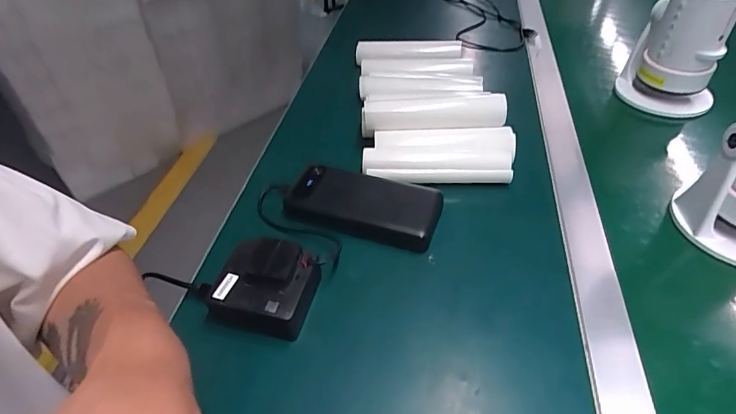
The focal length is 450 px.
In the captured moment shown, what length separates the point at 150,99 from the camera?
1.477 meters

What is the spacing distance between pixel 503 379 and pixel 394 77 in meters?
0.408

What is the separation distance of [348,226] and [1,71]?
46.67 inches

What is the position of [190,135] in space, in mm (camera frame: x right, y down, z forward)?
(-652, -262, 1661)

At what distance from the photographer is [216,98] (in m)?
1.591

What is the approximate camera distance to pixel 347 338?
1.239 feet

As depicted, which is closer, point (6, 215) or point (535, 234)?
point (6, 215)

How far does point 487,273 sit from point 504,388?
10.6 centimetres

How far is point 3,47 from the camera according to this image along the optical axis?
3.471 feet

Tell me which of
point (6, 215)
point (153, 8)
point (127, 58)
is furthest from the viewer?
point (127, 58)

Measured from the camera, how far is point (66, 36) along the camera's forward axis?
3.661 feet

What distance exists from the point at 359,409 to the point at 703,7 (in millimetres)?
500

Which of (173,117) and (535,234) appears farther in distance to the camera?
(173,117)

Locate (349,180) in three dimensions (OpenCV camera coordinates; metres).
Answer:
(-0.019, -0.029, 0.482)

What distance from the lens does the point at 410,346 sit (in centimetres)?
37.2

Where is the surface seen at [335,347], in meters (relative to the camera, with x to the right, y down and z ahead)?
(-0.027, 0.116, 0.373)

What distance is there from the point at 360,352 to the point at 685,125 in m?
0.496

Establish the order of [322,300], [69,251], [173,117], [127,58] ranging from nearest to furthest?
[69,251]
[322,300]
[127,58]
[173,117]

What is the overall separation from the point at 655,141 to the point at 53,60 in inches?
51.23

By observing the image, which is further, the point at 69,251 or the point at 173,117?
the point at 173,117

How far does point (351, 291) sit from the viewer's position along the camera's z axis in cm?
40.6

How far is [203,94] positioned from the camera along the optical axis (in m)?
1.560

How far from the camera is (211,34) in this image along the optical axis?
1432 mm
